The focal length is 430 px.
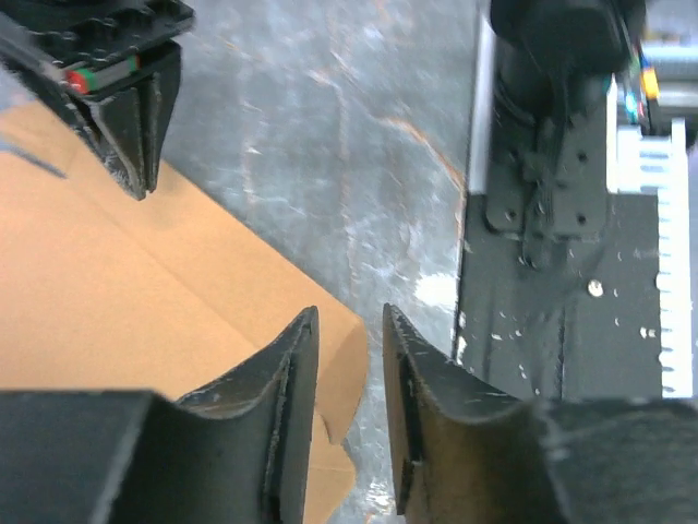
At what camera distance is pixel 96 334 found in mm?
299

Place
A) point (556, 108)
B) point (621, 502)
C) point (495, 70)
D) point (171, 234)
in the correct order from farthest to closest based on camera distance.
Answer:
point (171, 234)
point (495, 70)
point (556, 108)
point (621, 502)

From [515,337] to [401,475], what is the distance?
0.607 ft

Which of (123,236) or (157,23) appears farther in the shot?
(123,236)

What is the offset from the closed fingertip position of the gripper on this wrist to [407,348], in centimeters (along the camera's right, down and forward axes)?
(1.5, 0.2, -4.4)

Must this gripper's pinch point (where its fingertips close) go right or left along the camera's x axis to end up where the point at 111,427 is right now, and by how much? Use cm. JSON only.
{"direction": "left", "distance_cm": 1.6}

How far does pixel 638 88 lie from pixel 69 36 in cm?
31.6

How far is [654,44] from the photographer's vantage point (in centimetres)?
27.9

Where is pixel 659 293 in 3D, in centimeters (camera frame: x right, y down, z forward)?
(17.5, 1.7, 24.4)

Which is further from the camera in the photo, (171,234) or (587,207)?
(171,234)

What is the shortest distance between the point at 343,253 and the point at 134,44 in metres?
0.159

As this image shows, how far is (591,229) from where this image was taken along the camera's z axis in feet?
0.827

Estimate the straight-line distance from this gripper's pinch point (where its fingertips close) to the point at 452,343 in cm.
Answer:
13.0

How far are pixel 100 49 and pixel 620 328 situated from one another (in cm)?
29.4

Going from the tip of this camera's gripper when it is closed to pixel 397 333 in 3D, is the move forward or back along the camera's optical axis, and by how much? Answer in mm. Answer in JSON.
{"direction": "back", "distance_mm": 31}

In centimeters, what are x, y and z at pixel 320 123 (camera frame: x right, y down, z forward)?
(-2.6, -9.9, 30.5)

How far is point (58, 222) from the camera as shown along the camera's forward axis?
1.060 feet

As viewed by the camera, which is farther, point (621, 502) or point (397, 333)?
point (397, 333)

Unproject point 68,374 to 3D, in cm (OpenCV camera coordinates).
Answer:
(-20.1, 7.8, 29.6)

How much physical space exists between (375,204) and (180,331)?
157 mm

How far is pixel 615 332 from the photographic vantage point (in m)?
0.244

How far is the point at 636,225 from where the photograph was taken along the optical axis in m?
0.254

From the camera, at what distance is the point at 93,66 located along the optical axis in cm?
17.2

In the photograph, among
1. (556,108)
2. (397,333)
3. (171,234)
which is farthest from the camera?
(171,234)

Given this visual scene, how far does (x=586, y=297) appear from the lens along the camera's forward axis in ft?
0.819

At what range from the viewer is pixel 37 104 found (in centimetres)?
34.7

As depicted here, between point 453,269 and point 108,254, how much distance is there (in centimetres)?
24.6
